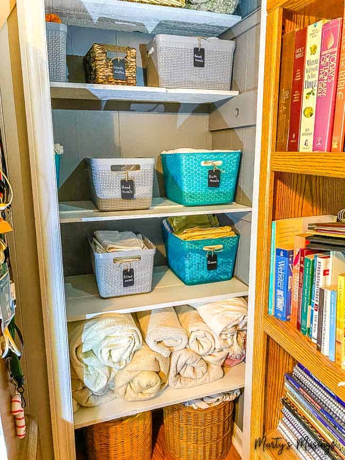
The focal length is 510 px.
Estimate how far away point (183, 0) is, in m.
1.919
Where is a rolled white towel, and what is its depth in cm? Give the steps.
Position in the image: (102, 348)
Opposite edges: (78, 378), (128, 313)
Size in pixels = √((128 - 78)² + (378 - 313)²) = 82 px
Physical size ≈ 31.6 cm
Depth = focal length · physical size / size in pixels = 510 · 31.6 / 82 = 196.5 cm
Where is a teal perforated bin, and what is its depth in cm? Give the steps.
Position in the image: (198, 176)
Opposite edges: (164, 176), (237, 175)
Size in pixels = √((237 - 164)² + (176 - 175)²) = 73 px
Physical size ≈ 29.7 cm
Depth = focal length · physical size / size in pixels = 510 · 29.7 / 73 = 207.5 cm
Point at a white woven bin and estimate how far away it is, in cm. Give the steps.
Position in the image: (182, 63)
Opposite edges: (148, 61), (232, 64)
Size in pixels = √((232 - 148)² + (64 - 61)²) = 84 px
Physical size ≈ 32.7 cm
Depth = focal length · physical size / size in pixels = 510 · 32.7 / 84 = 198.5 cm
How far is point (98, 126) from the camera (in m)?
2.195
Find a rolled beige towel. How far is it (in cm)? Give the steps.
Position in the image: (142, 375)
Opposite edges: (118, 397), (163, 356)
Size in pixels = √((163 - 118)² + (397 - 356)²) = 61 px
Physical size ≈ 23.9 cm
Depth = focal length · physical size / size in pixels = 510 · 23.9 / 61 = 199.8 cm
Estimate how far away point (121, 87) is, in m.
1.881
